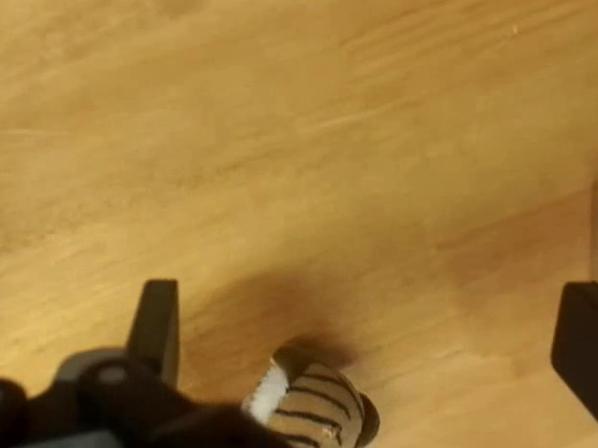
I'd like the distance from the camera to the point at (337, 136).
Looks like 353 millimeters.

How far from the camera would you say the point at (362, 172) is?
The point at (362, 172) sits about 361 millimeters away.

Would the point at (214, 149) be more than 600 millimeters from the camera in this shot?
No

The point at (455, 389) and the point at (188, 123): which is further from the camera?
The point at (455, 389) is more distant.

Between the point at (337, 136) and the point at (455, 389), what's the distance?
It's about 164 millimeters.

Give the depth of the point at (242, 212) relative to the camera.
355 millimeters from the camera.

How much is the distance from the point at (188, 123) to the point at (242, 212)?
About 53 millimeters apart.

